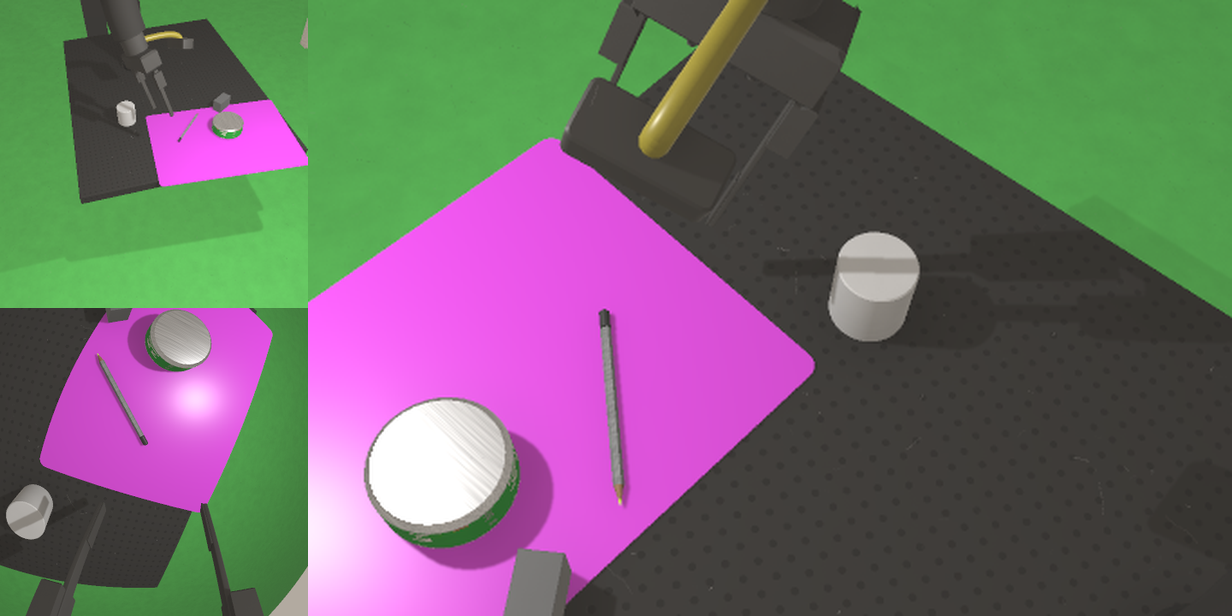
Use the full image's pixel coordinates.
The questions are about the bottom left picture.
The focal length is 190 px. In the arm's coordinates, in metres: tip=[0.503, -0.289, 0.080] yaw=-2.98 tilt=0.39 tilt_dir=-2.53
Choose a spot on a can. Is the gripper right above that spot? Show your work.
Can: pixel (178, 341)
Spot straight below the gripper: (129, 469)
Error right in the image ≈ 0.056 m
Error up in the image ≈ 0.166 m
Image right, in the arm's axes = (cos(yaw), sin(yaw)) = (cos(-2.98), sin(-2.98)) = (-0.987, -0.161)
Image up, in the arm's axes = (-sin(yaw), cos(yaw)) = (0.161, -0.987)
Move = error right × image right + error up × image up = 0.056 × (-0.987, -0.161) + 0.166 × (0.161, -0.987) = (-0.029, -0.173) m
Goal = tip + move = (0.503, -0.289) + (-0.029, -0.173) = (0.474, -0.462) m
Length of the move = √((-0.029)² + (-0.173)²) = 0.175 m
Lined up (within 0.02 m)? 0.175 ≥ 0.02, so no
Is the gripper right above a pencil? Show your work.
Pencil: pixel (122, 400)
Spot straight below the gripper: (129, 469)
Error right in the image ≈ -0.006 m
Error up in the image ≈ 0.091 m
Image right, in the arm's axes = (cos(yaw), sin(yaw)) = (cos(-2.98), sin(-2.98)) = (-0.987, -0.161)
Image up, in the arm's axes = (-sin(yaw), cos(yaw)) = (0.161, -0.987)
Move = error right × image right + error up × image up = -0.006 × (-0.987, -0.161) + 0.091 × (0.161, -0.987) = (0.021, -0.089) m
Goal = tip + move = (0.503, -0.289) + (0.021, -0.089) = (0.524, -0.378) m
Length of the move = √(0.021² + (-0.089)²) = 0.091 m
Lined up (within 0.02 m)? 0.091 ≥ 0.02, so no
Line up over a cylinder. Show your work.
Cylinder: pixel (30, 511)
Spot straight below the gripper: (129, 469)
Error right in the image ≈ -0.130 m
Error up in the image ≈ -0.021 m
Image right, in the arm's axes = (cos(yaw), sin(yaw)) = (cos(-2.98), sin(-2.98)) = (-0.987, -0.161)
Image up, in the arm's axes = (-sin(yaw), cos(yaw)) = (0.161, -0.987)
Move = error right × image right + error up × image up = -0.130 × (-0.987, -0.161) + (-0.021) × (0.161, -0.987) = (0.125, 0.042) m
Goal = tip + move = (0.503, -0.289) + (0.125, 0.042) = (0.628, -0.247) m
Length of the move = √(0.125² + 0.042²) = 0.132 m
Already lined up (within 0.02 m)? 0.132 ≥ 0.02, so no
